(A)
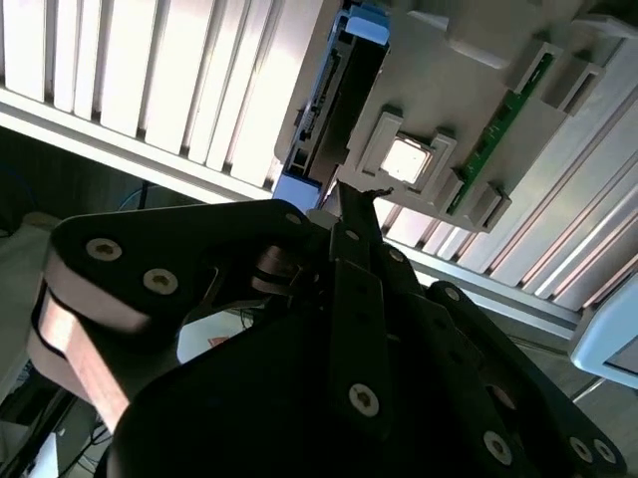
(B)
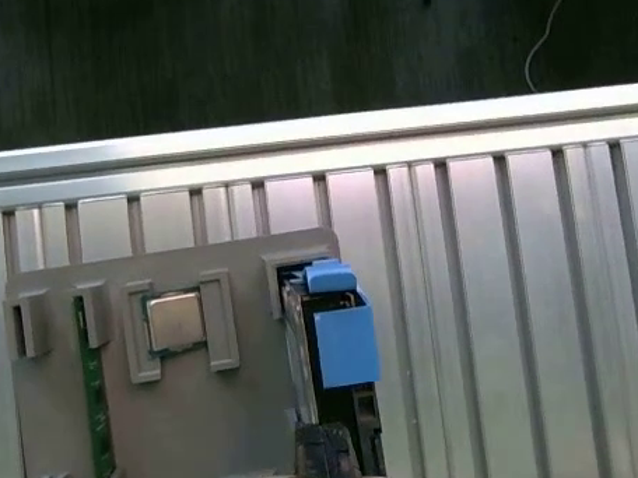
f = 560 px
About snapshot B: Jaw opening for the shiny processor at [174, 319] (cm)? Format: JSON {"estimate_cm": 3.2}
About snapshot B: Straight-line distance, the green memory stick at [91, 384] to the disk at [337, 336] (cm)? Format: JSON {"estimate_cm": 18.6}
